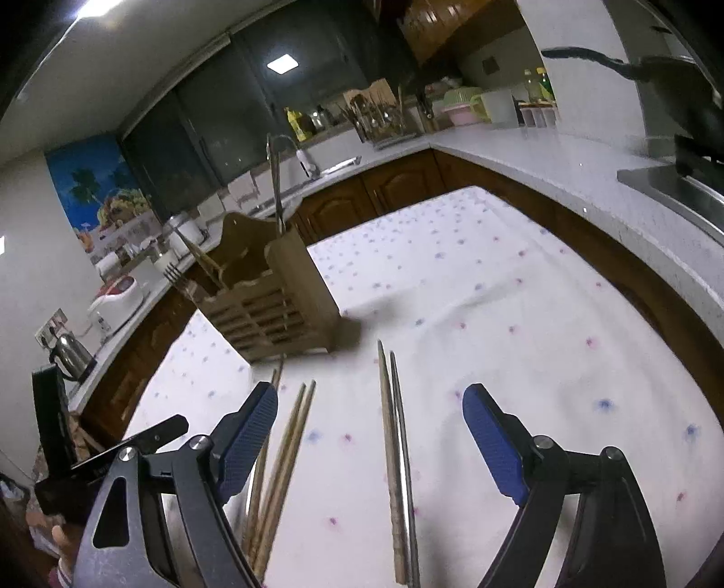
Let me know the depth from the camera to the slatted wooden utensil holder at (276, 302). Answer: 0.28 m
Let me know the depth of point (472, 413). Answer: 0.10 m
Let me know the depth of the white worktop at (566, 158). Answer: 0.38 m
